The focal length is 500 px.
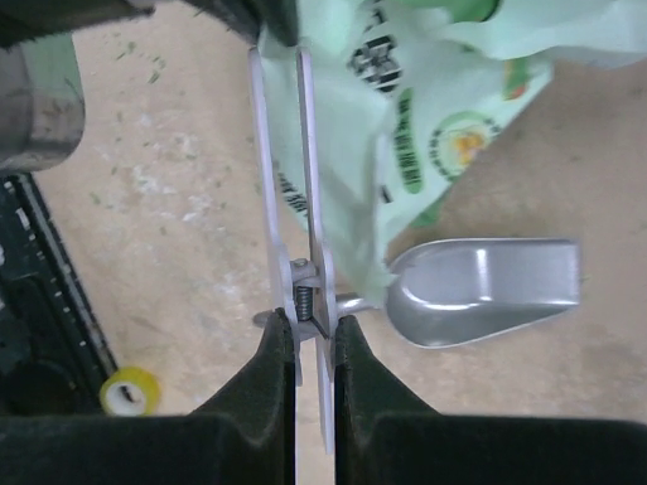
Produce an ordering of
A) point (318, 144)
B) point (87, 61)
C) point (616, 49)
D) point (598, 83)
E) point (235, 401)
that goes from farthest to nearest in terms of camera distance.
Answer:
point (87, 61) > point (598, 83) > point (616, 49) > point (318, 144) > point (235, 401)

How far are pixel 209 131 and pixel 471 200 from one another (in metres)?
0.199

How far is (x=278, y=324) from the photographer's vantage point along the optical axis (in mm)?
129

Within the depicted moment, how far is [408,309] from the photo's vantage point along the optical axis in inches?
14.83

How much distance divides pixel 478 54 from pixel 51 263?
0.363m

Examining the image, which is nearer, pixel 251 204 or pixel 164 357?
pixel 251 204

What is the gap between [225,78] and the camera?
36.0 cm

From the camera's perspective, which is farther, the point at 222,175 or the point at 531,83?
the point at 222,175

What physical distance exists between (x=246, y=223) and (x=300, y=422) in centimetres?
31.9

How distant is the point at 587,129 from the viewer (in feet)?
1.140

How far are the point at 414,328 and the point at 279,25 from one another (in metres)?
0.255

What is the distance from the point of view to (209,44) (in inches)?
13.96

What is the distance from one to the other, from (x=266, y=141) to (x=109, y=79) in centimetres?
27.9

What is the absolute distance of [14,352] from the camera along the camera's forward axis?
0.422 meters

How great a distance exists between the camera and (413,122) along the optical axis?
9.49 inches

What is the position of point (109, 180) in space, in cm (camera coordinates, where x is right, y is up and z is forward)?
(-16.8, 4.8, 38.8)

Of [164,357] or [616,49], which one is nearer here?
[616,49]

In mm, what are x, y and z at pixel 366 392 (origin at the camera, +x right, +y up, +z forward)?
(7, -26, 86)

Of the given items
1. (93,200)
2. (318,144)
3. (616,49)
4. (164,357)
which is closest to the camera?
(318,144)

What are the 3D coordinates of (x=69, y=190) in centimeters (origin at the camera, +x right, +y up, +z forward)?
(-20.2, 4.1, 39.3)

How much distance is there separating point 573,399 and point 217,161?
1.134ft

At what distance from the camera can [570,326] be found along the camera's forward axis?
38.6cm

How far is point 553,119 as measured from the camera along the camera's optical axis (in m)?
0.348
